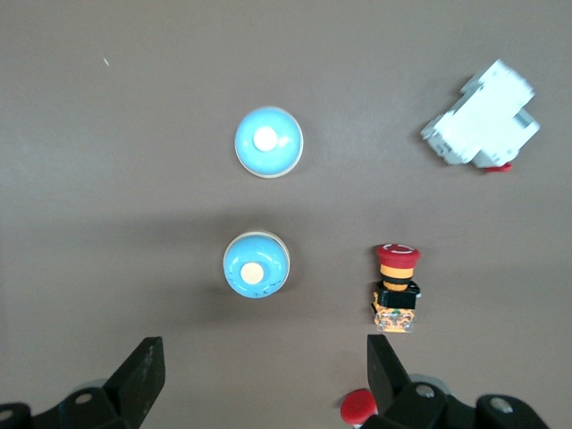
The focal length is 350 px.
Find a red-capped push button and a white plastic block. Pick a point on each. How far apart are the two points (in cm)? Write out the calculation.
Red-capped push button: at (398, 286), depth ≈ 31.2 cm
White plastic block: at (483, 117), depth ≈ 28.5 cm
Gap across the image ≈ 15.9 cm
Depth gap = 31.2 − 28.5 = 2.7 cm
Straight-line distance = √(gap across the image² + depth gap²) = √(15.9² + 2.7²) = 16.1 cm
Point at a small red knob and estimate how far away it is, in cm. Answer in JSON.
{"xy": [357, 408], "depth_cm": 32.9}
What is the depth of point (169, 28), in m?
0.320
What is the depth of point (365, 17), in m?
0.313
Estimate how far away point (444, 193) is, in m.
0.326
